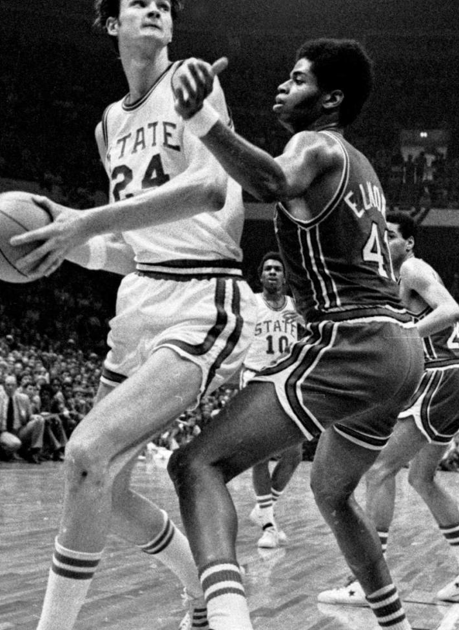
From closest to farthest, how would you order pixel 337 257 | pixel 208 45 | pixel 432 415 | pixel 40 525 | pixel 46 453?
pixel 337 257 < pixel 432 415 < pixel 40 525 < pixel 46 453 < pixel 208 45

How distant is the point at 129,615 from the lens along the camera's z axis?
4.34 m

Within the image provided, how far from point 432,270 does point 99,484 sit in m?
3.01

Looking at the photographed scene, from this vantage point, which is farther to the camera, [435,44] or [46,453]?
[435,44]

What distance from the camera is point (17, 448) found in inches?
574

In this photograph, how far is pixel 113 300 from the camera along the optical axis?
3036 centimetres

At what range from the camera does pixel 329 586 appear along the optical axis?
547cm

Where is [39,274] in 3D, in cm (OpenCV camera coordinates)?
(-54, -11, 278)

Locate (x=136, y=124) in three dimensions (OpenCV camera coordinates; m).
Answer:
(-0.32, -0.66, 3.42)

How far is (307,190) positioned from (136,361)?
82cm

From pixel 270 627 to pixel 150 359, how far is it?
1.84 meters

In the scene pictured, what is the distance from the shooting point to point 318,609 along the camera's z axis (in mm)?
4746

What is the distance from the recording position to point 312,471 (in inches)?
133

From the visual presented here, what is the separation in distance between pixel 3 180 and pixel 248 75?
971 cm

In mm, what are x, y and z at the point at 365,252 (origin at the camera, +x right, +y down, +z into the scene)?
(435, -199, 3131)

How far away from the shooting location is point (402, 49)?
33435 millimetres

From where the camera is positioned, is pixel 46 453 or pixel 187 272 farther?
pixel 46 453

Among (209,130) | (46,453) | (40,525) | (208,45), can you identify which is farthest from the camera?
(208,45)

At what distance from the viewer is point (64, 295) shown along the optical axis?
27.8 metres

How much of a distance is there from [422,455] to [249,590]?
3.90 feet

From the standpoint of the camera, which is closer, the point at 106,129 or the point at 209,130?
the point at 209,130

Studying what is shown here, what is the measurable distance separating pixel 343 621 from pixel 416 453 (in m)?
1.14

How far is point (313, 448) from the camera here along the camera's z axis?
20.6m
